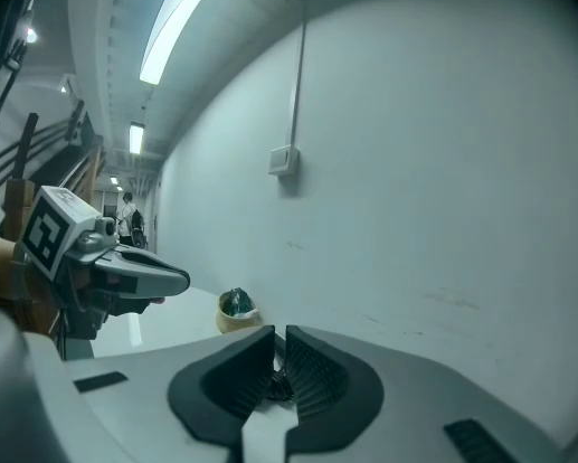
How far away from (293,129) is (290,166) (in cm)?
16.6

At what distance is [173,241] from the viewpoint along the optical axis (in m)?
1.575

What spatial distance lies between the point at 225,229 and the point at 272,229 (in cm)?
34.4

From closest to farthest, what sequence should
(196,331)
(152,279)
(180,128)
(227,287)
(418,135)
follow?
(152,279) → (418,135) → (196,331) → (227,287) → (180,128)

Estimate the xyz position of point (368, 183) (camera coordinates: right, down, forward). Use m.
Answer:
(0.194, -0.119, 0.392)

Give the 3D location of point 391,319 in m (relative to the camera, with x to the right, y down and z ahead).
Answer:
(0.237, 0.194, 0.320)

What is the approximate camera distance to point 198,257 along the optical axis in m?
1.044

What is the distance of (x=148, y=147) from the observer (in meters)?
2.853

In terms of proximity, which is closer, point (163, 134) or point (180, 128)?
point (180, 128)

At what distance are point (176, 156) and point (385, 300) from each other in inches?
106.40

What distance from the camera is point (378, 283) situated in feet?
1.161

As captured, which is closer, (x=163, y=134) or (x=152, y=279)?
(x=152, y=279)

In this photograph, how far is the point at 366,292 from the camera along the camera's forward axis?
0.369 meters

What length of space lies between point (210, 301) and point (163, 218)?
2.124 meters

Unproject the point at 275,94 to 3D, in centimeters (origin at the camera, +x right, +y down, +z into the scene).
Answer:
(-5.5, -62.0, 65.7)

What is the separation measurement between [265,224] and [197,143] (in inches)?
50.59

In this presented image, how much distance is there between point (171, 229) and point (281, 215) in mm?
1704

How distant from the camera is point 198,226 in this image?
1084 mm

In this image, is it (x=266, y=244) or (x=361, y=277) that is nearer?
(x=361, y=277)

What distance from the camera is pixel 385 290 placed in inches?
13.46

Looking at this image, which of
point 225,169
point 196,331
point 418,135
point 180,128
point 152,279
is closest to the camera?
point 152,279

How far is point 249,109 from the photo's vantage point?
79.0 centimetres

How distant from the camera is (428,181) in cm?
30.2
